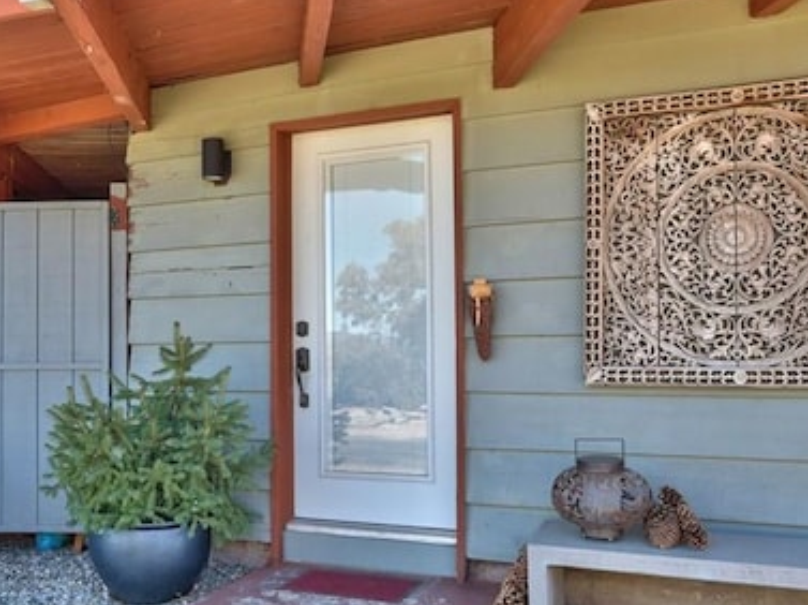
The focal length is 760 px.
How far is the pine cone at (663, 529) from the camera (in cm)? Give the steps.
Edges: (661, 503), (661, 549)
Actual span ≈ 14.4 cm
Apparent span = 549 - 503 = 46 px
Distance = focal length × actual span / apparent span = 760 × 14.4 / 46 = 237.9 cm
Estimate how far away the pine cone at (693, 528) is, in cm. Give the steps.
Edges: (688, 501), (696, 550)
Actual span ≈ 15.3 cm
Apparent span = √((696 - 688)² + (550 - 501)²) = 50 px
Distance = focal length × actual span / apparent span = 760 × 15.3 / 50 = 232.6 cm
